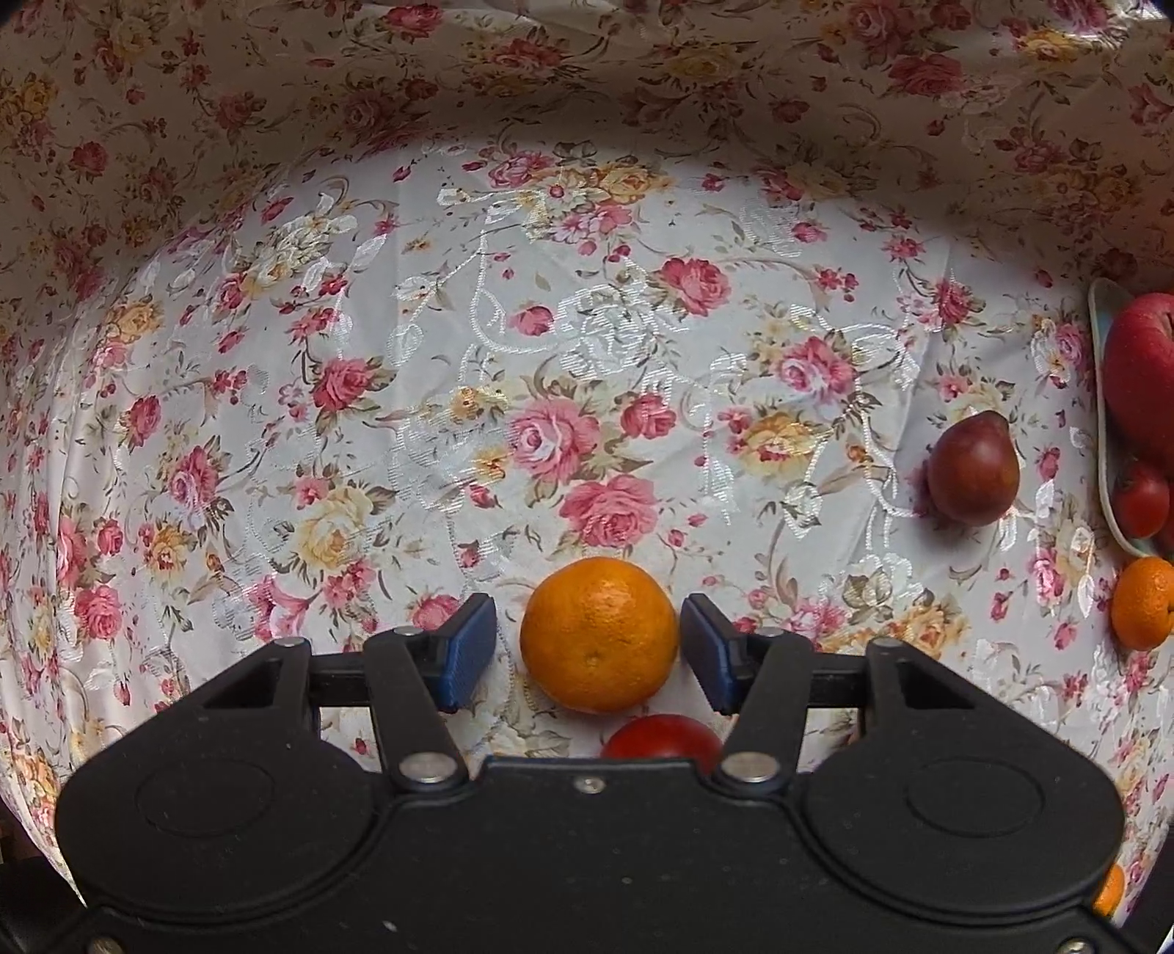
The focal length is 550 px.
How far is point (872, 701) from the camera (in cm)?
7.3
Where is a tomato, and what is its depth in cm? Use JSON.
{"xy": [654, 737], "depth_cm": 13.3}
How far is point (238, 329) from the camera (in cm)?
19.7
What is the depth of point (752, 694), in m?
0.079
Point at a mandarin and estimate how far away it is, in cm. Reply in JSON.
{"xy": [601, 641], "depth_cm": 12.7}
